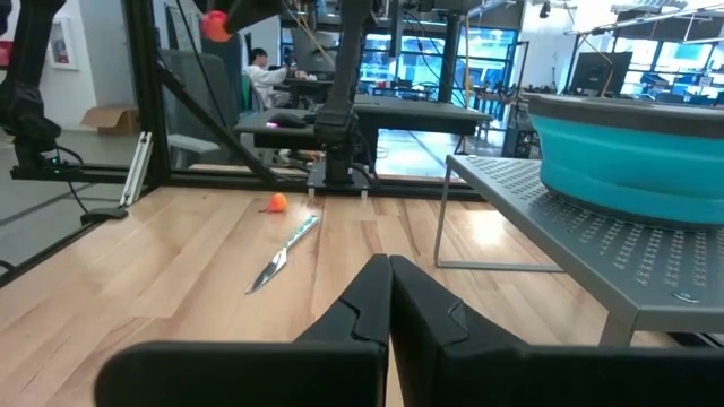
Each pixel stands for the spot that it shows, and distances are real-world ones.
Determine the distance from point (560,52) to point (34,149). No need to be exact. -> 477cm.
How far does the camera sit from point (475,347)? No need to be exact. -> 6cm.
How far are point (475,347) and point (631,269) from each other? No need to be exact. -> 20cm.
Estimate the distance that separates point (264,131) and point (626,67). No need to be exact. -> 401cm.
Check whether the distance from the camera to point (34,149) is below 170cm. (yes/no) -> Yes.
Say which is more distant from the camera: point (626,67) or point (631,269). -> Point (626,67).
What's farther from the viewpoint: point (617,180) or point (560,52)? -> Point (560,52).
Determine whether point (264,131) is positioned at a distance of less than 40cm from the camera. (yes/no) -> No.
